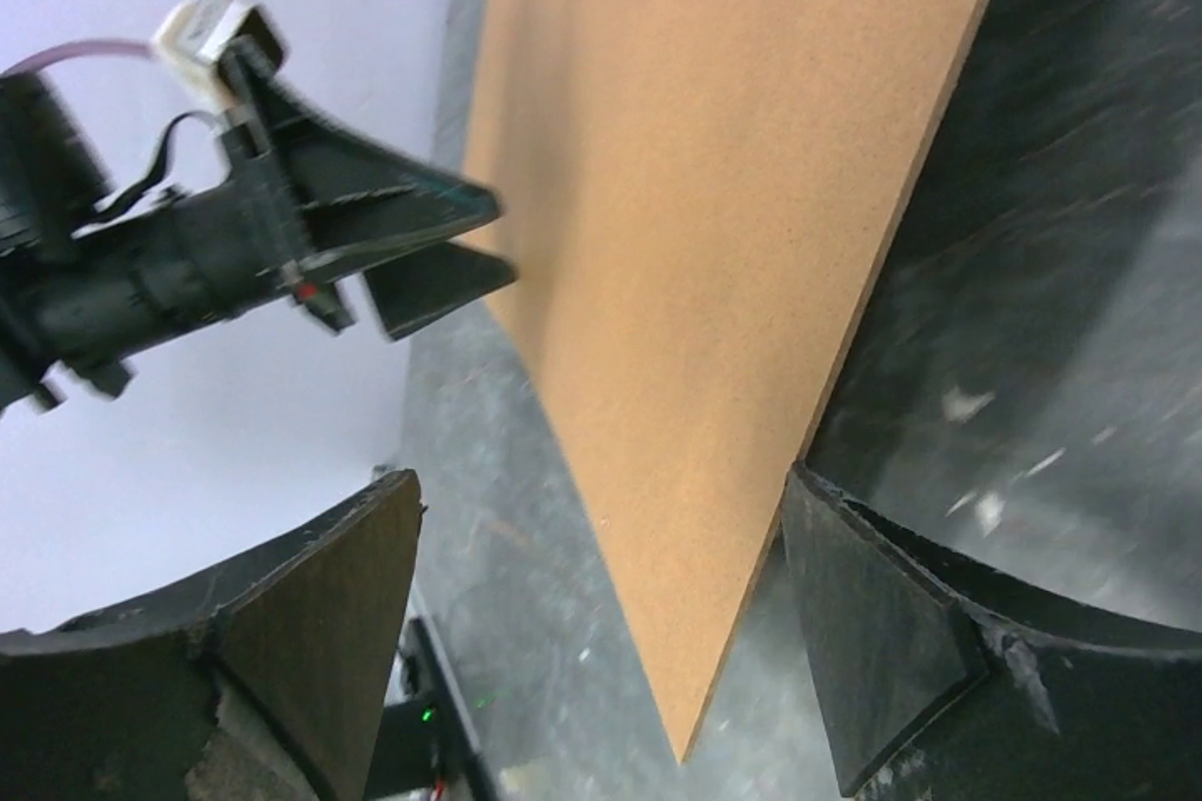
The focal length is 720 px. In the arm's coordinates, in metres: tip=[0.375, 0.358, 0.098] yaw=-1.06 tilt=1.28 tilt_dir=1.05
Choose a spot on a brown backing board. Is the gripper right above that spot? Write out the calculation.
Brown backing board: at (700, 141)
Spot straight below the gripper: (873, 478)
Offset right in the image ≈ -0.036 m
Offset up in the image ≈ 0.100 m
Image right, in the arm's axes = (cos(yaw), sin(yaw)) = (cos(-1.06), sin(-1.06)) = (0.489, -0.872)
Image up, in the arm's axes = (-sin(yaw), cos(yaw)) = (0.872, 0.489)
Move = offset right · image right + offset up · image up = -0.036 · (0.489, -0.872) + 0.100 · (0.872, 0.489) = (0.070, 0.080) m
Goal = tip + move = (0.375, 0.358) + (0.070, 0.080) = (0.445, 0.438) m
Length of the move = √(0.070² + 0.080²) = 0.106 m
Lined up (within 0.02 m)? 0.106 ≥ 0.02, so no
